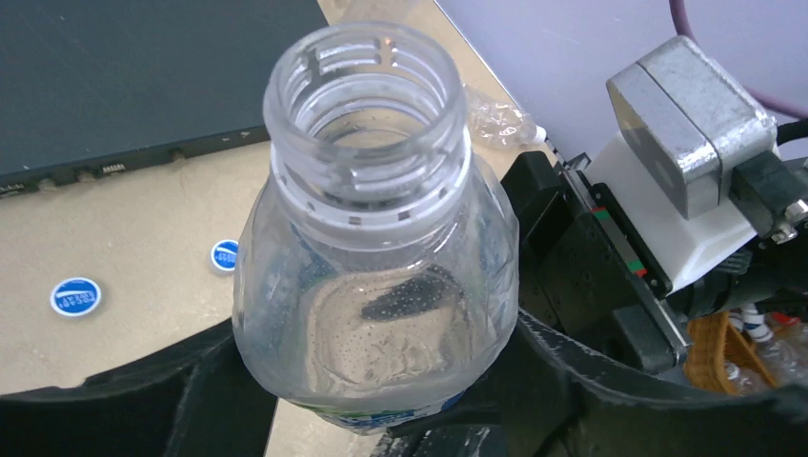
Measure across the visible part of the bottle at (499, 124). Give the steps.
True span ≈ 6.9 cm
Edges: (490, 147), (509, 103)
Apparent span = √((509 − 490)² + (147 − 103)²) = 48 px
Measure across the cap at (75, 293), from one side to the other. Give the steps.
True span ≈ 2.8 cm
Edges: (75, 277), (75, 316)
Apparent span = 316 − 277 = 39 px
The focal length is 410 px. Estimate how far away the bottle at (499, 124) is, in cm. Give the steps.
Distance from the camera = focal length × true span ÷ apparent span = 410 × 6.9 ÷ 48 = 58.9 cm
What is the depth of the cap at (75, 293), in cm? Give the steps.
Distance from the camera = focal length × true span ÷ apparent span = 410 × 2.8 ÷ 39 = 29.4 cm
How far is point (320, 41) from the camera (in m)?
0.09
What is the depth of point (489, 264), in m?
0.11
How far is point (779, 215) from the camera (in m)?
0.11
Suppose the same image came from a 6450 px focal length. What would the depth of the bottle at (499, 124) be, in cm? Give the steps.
Distance from the camera = focal length × true span ÷ apparent span = 6450 × 6.9 ÷ 48 = 927.2 cm
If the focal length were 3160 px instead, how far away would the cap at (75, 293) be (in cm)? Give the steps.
Distance from the camera = focal length × true span ÷ apparent span = 3160 × 2.8 ÷ 39 = 226.9 cm
